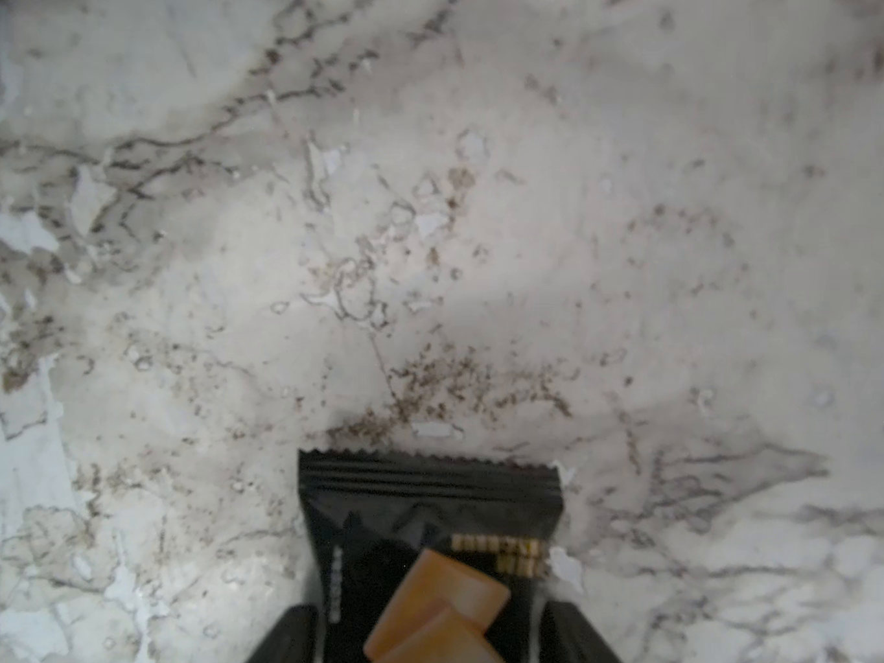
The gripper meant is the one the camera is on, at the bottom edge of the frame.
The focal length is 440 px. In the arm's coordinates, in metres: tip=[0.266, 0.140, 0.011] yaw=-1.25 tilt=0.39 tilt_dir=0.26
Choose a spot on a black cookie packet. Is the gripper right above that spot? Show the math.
Black cookie packet: at (433, 512)
Where the gripper would land: (421, 634)
Gap right in the image ≈ 0.002 m
Gap up in the image ≈ 0.029 m
Image right, in the arm's axes = (cos(yaw), sin(yaw)) = (cos(-1.25), sin(-1.25)) = (0.315, -0.949)
Image up, in the arm's axes = (-sin(yaw), cos(yaw)) = (0.949, 0.315)
Move = gap right × image right + gap up × image up = 0.002 × (0.315, -0.949) + 0.029 × (0.949, 0.315) = (0.028, 0.007) m
Target = tip + move = (0.266, 0.140) + (0.028, 0.007) = (0.294, 0.147) m
Distance to move = √(0.028² + 0.007²) = 0.029 m
Lined up (within 0.02 m)? 0.029 ≥ 0.02, so no
